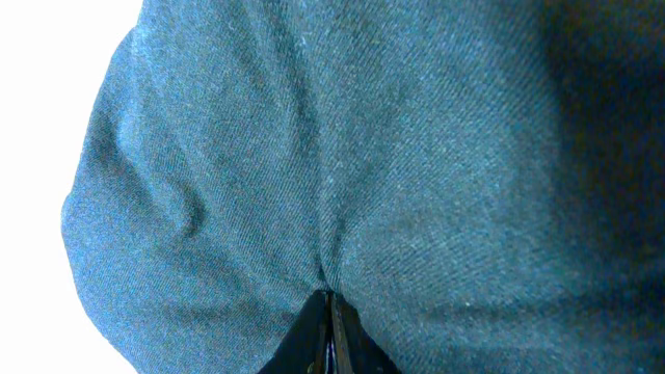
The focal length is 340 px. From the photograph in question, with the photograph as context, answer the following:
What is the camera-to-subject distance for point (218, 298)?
122 mm

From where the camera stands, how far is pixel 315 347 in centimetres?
6.4

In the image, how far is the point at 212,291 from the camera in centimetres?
12.2

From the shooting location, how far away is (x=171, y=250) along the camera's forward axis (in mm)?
127

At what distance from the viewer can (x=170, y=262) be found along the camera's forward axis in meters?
0.13

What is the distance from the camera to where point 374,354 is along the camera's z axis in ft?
0.19

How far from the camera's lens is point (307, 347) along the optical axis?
62 millimetres

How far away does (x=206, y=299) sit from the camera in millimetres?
123
